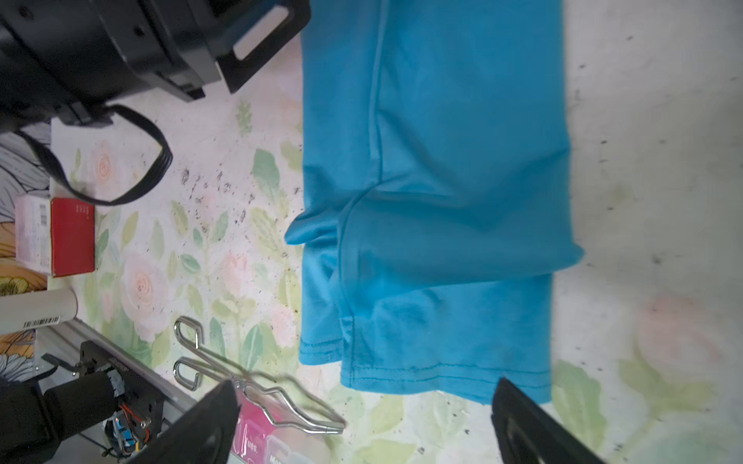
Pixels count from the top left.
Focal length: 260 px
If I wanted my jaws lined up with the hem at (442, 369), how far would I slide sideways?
The arm's lateral step to align the jaws with the hem at (442, 369) is 5.3cm to the right.

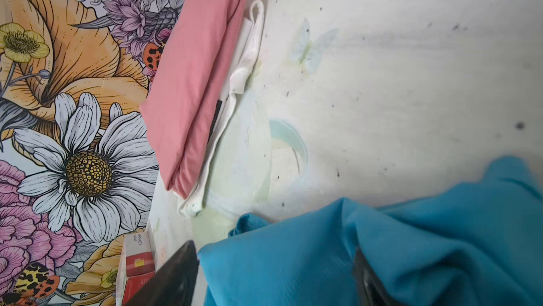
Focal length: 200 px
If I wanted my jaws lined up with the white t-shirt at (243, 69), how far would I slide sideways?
The arm's lateral step to align the jaws with the white t-shirt at (243, 69) is 3.7cm to the left.

